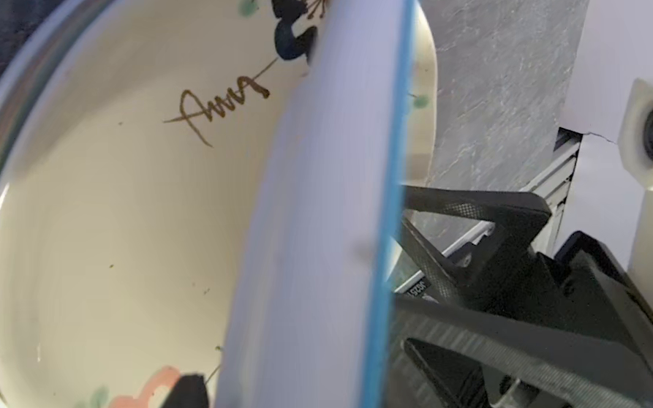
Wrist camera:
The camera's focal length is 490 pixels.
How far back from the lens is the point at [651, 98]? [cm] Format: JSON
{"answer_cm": 17.4}
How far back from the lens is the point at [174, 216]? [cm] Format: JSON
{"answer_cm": 17.5}
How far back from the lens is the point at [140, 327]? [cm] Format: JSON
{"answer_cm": 18.3}
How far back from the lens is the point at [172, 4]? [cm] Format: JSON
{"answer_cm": 12.9}
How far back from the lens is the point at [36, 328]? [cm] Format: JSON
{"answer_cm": 14.5}
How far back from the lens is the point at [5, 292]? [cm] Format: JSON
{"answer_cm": 12.8}
